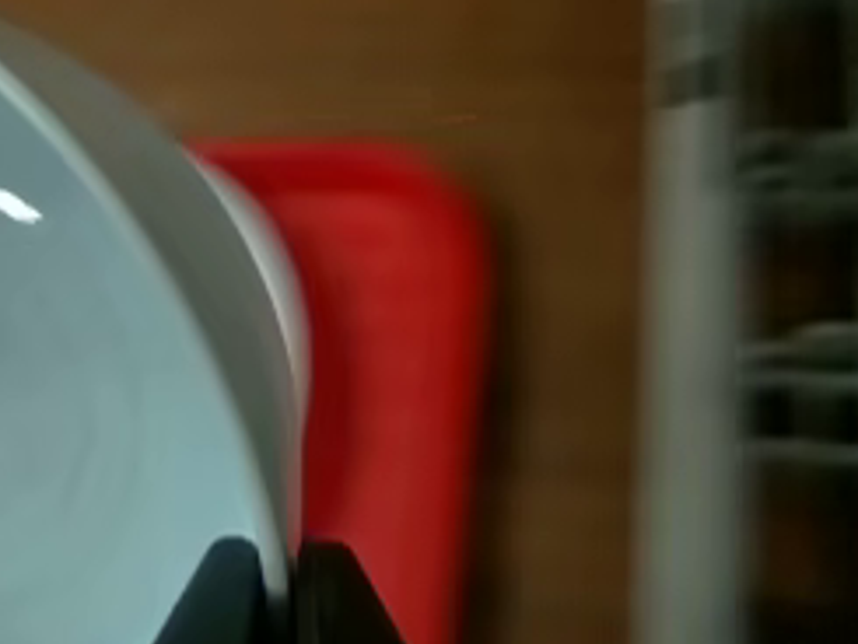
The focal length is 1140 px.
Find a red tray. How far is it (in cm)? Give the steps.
Position in the image: (376, 225)
Endpoints: (326, 146), (458, 610)
Span in pixels = sqrt((458 - 326)^2 + (610 - 146)^2) = 482 px
Real span: about 14.8 cm
Depth = focal length * real span / span in pixels = 1140 * 14.8 / 482 = 35.0 cm
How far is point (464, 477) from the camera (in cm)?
32.1
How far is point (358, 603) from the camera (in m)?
0.08
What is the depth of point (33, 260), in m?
0.13
